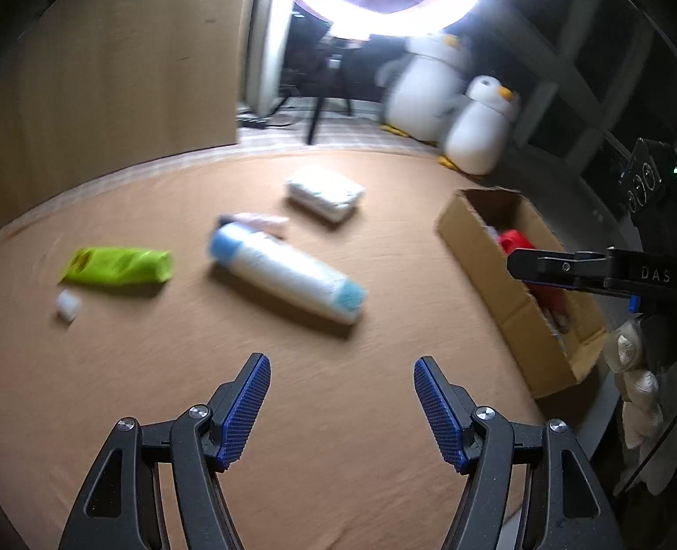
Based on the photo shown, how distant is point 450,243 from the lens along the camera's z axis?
0.31 metres

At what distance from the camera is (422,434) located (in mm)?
185

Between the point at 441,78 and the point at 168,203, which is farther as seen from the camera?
the point at 441,78

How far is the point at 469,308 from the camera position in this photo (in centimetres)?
26.9

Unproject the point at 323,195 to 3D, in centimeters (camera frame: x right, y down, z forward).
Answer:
(-1.6, -8.5, 28.0)

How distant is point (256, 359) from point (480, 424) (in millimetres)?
92

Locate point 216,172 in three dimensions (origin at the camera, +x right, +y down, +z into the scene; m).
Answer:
(-0.162, -0.137, 0.314)

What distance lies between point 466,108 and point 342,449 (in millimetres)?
515

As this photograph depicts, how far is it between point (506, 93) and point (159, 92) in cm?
53.4

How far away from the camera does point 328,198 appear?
27.9cm

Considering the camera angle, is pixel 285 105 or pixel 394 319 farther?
pixel 285 105

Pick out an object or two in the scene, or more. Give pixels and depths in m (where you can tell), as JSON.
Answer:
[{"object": "small white cap", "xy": [69, 304]}, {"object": "white bottle", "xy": [288, 273], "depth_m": 0.217}, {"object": "lime-green tube", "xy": [118, 266], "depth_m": 0.196}, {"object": "white wrapped pack", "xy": [325, 195], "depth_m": 0.281}]

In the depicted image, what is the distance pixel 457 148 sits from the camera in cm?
41.5

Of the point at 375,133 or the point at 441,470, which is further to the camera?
the point at 375,133

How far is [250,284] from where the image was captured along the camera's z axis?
9.14 inches

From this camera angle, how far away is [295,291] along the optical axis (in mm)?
215

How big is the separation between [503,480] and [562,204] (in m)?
0.89

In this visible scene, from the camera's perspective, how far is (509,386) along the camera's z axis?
223 mm
